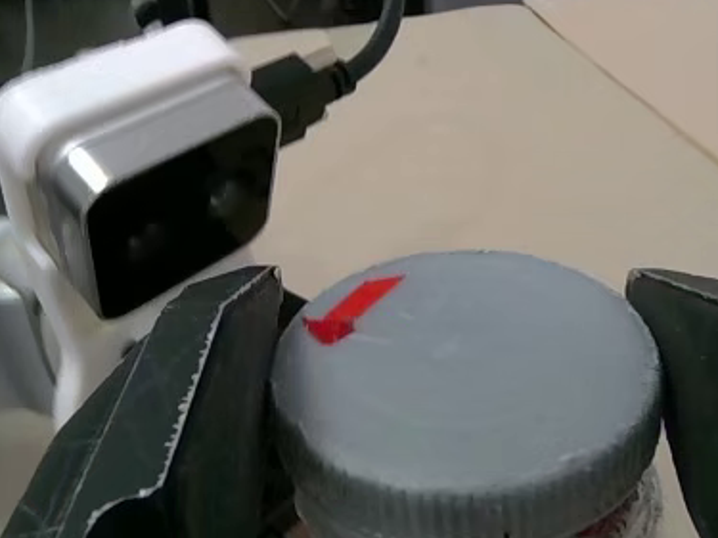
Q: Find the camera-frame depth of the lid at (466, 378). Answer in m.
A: 0.087
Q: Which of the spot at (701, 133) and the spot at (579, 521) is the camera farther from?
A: spot at (701, 133)
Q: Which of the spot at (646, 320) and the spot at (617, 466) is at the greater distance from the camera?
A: spot at (646, 320)
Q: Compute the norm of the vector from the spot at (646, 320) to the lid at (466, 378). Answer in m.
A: 0.029
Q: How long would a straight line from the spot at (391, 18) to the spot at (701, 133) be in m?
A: 0.352
